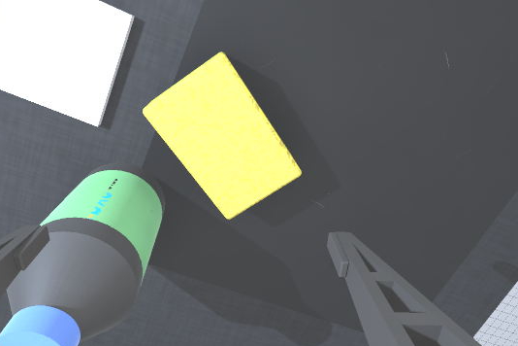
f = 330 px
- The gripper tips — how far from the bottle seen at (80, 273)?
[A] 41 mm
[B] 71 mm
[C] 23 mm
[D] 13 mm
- B
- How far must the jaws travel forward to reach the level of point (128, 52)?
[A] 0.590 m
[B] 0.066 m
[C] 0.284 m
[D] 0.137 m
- D
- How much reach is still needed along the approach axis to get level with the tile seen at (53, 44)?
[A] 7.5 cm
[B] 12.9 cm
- B
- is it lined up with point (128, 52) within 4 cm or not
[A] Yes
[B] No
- B
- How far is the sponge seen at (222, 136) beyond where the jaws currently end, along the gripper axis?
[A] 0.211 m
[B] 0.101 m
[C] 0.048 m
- B
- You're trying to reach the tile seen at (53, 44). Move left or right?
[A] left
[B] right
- A
